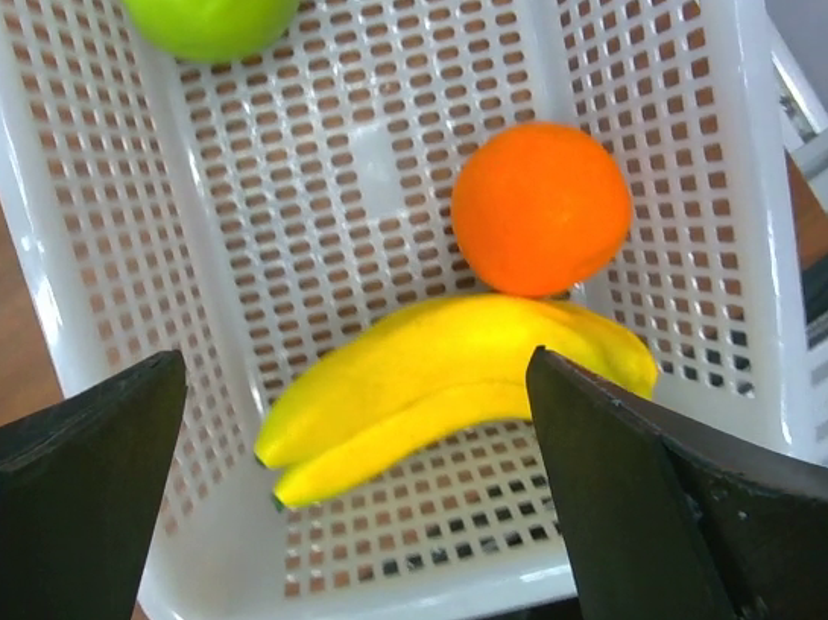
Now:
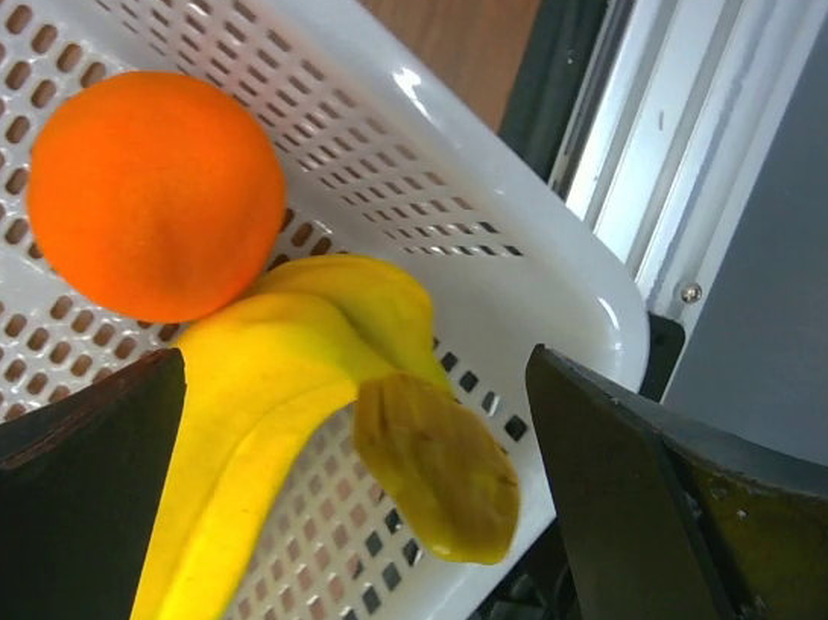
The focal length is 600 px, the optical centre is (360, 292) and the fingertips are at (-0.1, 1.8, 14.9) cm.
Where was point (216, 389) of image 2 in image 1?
[490, 340]
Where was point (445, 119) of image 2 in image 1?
[780, 260]
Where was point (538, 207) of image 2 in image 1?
[794, 368]
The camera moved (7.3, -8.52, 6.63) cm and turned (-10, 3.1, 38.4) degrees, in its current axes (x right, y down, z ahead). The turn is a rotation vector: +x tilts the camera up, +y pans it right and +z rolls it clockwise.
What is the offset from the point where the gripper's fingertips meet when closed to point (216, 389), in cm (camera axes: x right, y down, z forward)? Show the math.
Same point in image 1: (490, 340)
Lens distortion: small
With the camera's turn undone = (490, 340) rotated by (10, -3.1, -38.4) degrees = (428, 162)
Disparity in y = 162 - 389 = -227 px
Pixels from centre = 162 - 292 = -130 px
Depth = (focal length * move down - pixels from centre * move ahead) / disparity = (600 * (-8.52) - (-130) * 6.63) / (-227) = (-5112 - (-861.9)) / (-227) = -4250.1 / (-227) = 18.7 cm
Right of the camera = (x - centre x) * depth / focal length = (216 - 360) * 18.7 / 600 = -4.5 cm
Down from the camera = (y - centre y) * depth / focal length = (389 - 292) * 18.7 / 600 = 3.0 cm
From the fingertips = (right, down, depth) - fingertips = (-4.5, 3.0, 18.7) - (-0.1, 1.8, 14.9) = (-4.4, 1.2, 3.8) cm
Would the fingertips close on that exact spot? no
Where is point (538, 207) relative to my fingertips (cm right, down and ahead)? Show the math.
Same point in image 1: (794, 368)
Lens distortion: small
With the camera's turn undone = (794, 368) rotated by (10, -3.1, -38.4) degrees = (682, -5)
Disparity in y = -5 - 207 = -212 px
Pixels from centre = -5 - 292 = -297 px
Depth = (focal length * move down - pixels from centre * move ahead) / disparity = (600 * (-8.52) - (-297) * 6.63) / (-212) = (-5112 - (-1969.11)) / (-212) = -3142.89 / (-212) = 14.8 cm
Right of the camera = (x - centre x) * depth / focal length = (538 - 360) * 14.8 / 600 = 4.4 cm
Down from the camera = (y - centre y) * depth / focal length = (207 - 292) * 14.8 / 600 = -2.1 cm
From the fingertips = (right, down, depth) - fingertips = (4.4, -2.1, 14.8) - (-0.1, 1.8, 14.9) = (4.5, -3.9, -0.1) cm
Would the fingertips close on that exact spot? no
